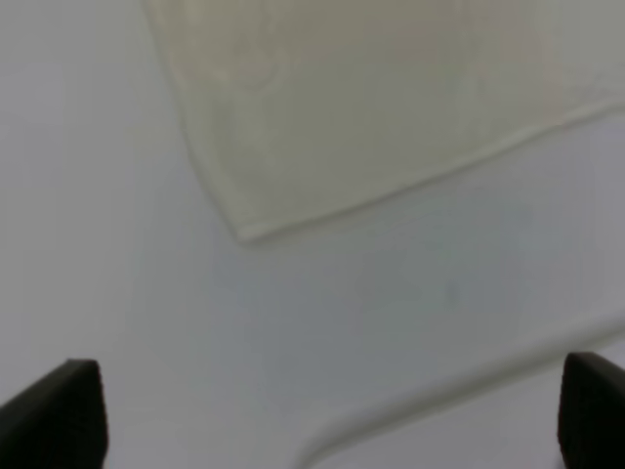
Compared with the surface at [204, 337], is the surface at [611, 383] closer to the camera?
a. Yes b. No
a
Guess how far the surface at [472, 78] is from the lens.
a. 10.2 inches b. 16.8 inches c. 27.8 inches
a
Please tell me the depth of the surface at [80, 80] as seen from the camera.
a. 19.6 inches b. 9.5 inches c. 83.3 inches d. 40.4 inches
b
